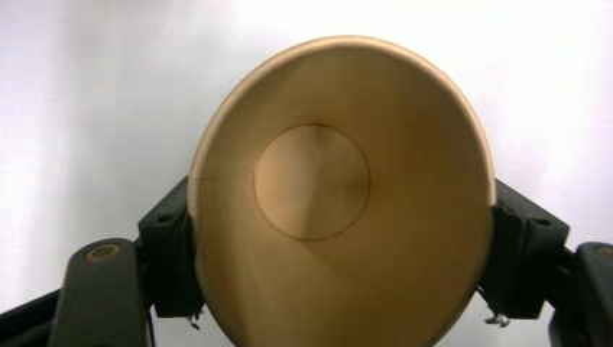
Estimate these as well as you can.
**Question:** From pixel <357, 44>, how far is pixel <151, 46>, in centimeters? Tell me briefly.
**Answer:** Close to 10.9 centimeters.

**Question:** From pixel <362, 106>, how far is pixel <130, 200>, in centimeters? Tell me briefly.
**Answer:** Close to 11.3 centimeters.

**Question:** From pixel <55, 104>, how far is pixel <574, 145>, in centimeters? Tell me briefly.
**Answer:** Close to 24.6 centimeters.

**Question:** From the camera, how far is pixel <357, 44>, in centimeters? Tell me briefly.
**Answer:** It's roughly 6.7 centimeters from the lens.

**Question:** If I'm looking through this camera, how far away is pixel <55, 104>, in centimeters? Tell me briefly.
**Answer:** Looks like 13.6 centimeters.

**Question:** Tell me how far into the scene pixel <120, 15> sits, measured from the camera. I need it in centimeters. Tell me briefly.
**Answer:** Looks like 13.4 centimeters.

